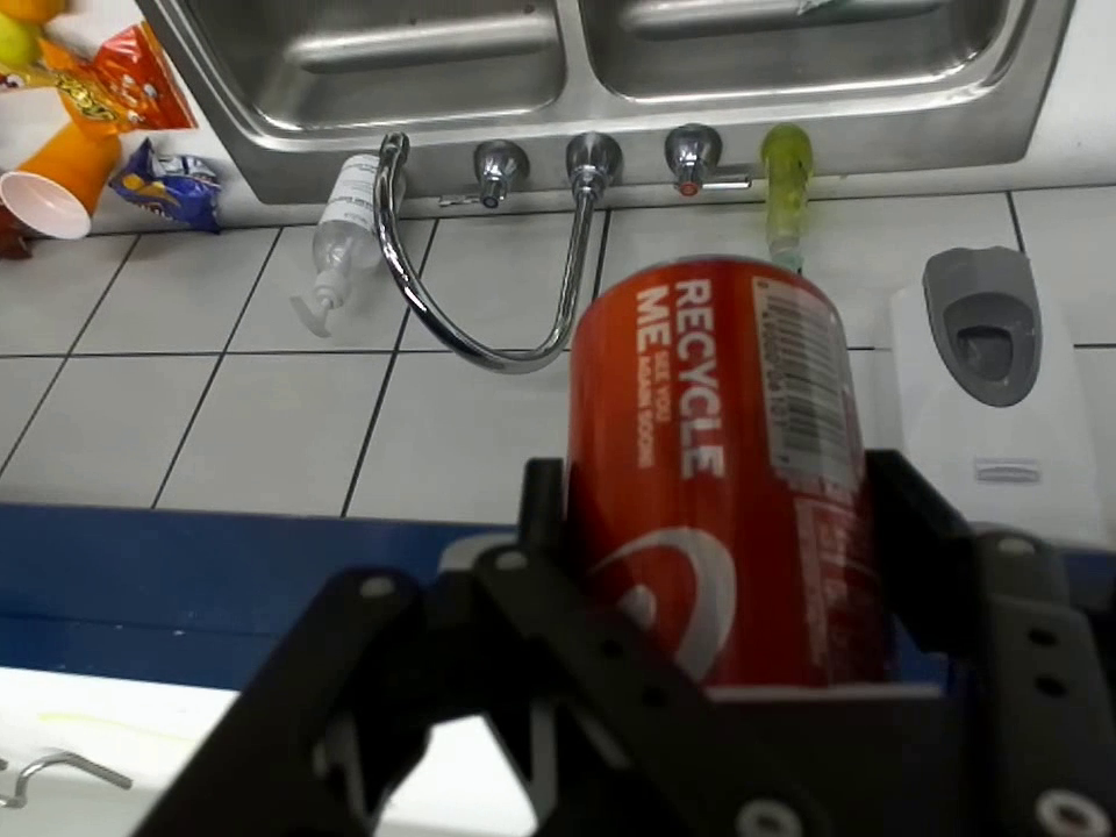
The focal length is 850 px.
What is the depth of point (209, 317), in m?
0.965
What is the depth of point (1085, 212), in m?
0.821
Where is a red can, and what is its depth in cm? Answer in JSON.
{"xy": [716, 449], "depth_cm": 13.8}
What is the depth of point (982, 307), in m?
0.647
